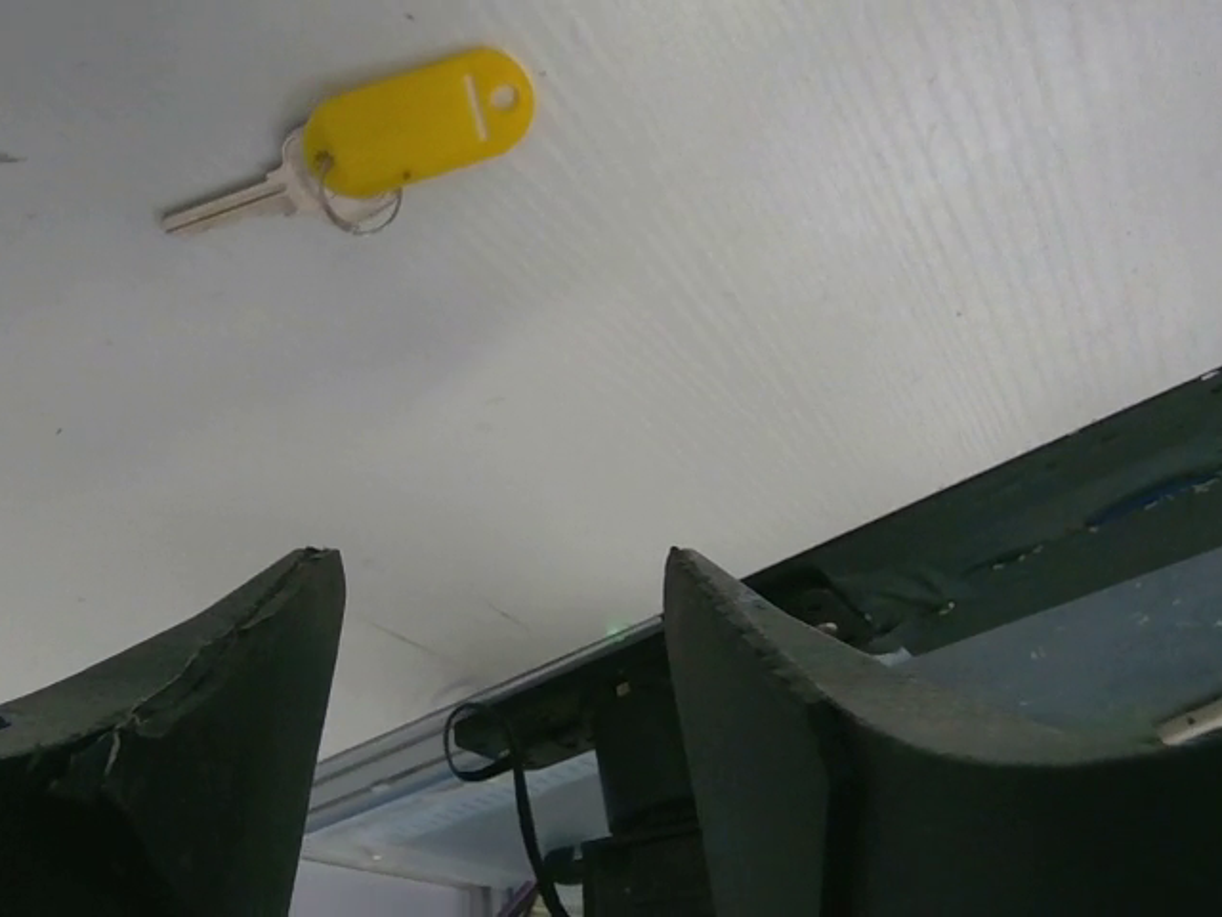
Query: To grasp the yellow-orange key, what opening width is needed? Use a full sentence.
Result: For the yellow-orange key, the width is 2.1 cm.
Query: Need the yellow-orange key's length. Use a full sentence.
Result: The longest measurement of the yellow-orange key is around 5.0 cm.
